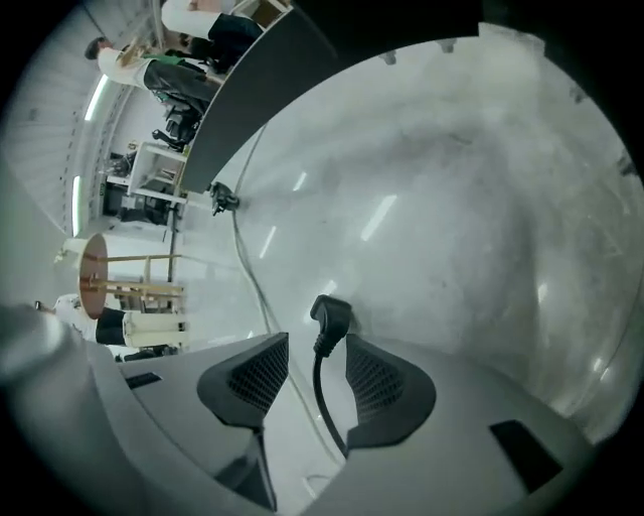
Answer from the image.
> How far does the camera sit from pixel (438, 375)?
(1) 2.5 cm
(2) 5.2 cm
(2)
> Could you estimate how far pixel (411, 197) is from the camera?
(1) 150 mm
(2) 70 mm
(2)
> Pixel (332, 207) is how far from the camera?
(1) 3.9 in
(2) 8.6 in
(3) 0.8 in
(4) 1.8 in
(1)
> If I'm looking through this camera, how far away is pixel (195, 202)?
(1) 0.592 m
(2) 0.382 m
(1)
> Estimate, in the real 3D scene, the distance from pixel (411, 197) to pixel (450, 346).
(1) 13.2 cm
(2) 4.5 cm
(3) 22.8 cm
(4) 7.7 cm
(4)
